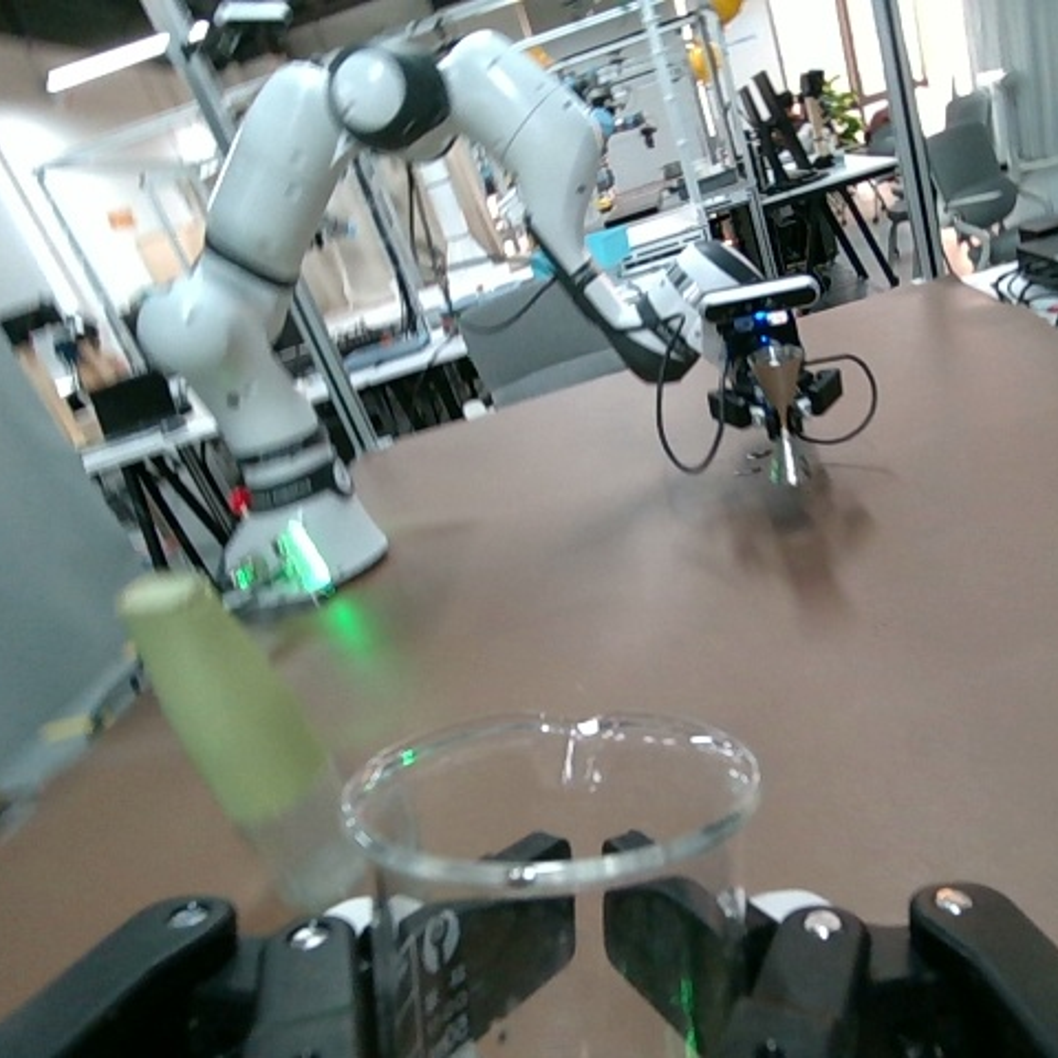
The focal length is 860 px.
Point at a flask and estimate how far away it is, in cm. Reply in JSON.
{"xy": [236, 717], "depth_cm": 50.5}
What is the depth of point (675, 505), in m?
1.000
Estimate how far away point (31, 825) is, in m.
0.775
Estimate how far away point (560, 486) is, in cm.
118.7
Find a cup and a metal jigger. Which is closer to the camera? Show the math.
Cup: pixel (560, 902), depth ≈ 9.8 cm
Metal jigger: pixel (774, 362), depth ≈ 85.0 cm
Depths: 9.8 < 85.0
Closer: cup
